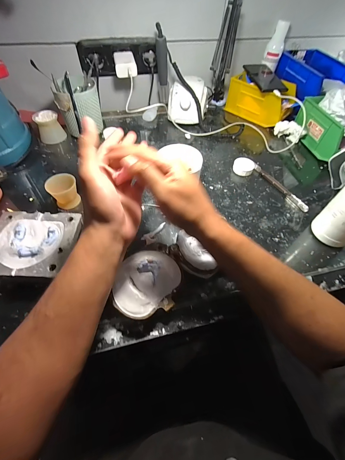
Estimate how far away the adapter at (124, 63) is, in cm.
55.9
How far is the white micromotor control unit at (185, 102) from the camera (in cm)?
61.4
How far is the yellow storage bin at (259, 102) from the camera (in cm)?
62.7
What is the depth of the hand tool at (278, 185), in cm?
47.8
